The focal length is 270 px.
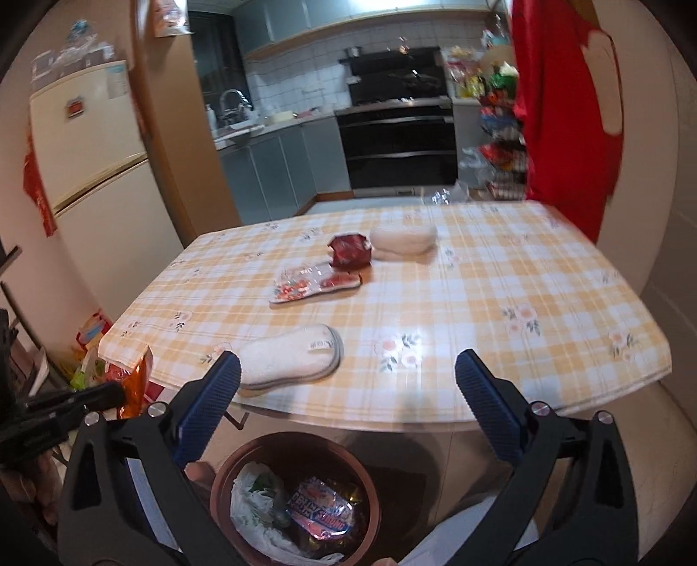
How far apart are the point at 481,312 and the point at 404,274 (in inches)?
6.08

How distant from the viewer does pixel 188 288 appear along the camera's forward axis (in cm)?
57.6

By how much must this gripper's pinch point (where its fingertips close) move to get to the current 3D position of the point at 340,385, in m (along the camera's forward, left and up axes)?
(0.180, 0.011, -0.094)

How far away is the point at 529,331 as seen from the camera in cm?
30.5

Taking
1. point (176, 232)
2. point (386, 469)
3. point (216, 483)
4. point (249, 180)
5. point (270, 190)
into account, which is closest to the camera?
point (216, 483)

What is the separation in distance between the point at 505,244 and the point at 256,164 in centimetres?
150.6

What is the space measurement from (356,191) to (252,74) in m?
1.736

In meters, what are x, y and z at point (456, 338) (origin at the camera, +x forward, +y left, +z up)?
(0.330, -0.142, -0.079)

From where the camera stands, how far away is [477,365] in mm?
93

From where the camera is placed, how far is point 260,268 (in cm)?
57.8

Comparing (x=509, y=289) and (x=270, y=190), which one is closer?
(x=509, y=289)

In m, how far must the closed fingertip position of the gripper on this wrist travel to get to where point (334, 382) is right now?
0.209

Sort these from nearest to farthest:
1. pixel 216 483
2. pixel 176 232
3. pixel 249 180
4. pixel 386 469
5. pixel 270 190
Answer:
pixel 216 483
pixel 386 469
pixel 176 232
pixel 249 180
pixel 270 190

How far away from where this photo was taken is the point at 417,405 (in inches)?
10.51

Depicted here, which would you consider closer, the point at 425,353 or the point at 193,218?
the point at 425,353

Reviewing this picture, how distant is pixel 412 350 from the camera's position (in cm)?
33.2

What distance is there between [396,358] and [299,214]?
1.901 m

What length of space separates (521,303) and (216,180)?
128.7cm

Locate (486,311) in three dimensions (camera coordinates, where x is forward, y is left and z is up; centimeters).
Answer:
(35.6, -20.1, -4.8)

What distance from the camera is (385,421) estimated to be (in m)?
0.261

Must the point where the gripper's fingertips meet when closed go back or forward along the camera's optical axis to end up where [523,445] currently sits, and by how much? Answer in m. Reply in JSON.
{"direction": "back", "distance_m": 0.074}

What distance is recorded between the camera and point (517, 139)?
3.472ft

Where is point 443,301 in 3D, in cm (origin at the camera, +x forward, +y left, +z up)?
(39.2, -14.5, -3.5)

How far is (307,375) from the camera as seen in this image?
0.318m

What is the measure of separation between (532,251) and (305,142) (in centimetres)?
204.8

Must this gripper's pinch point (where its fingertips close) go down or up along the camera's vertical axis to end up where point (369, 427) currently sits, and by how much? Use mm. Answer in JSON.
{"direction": "down", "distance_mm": 127}

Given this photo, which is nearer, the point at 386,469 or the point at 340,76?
the point at 386,469
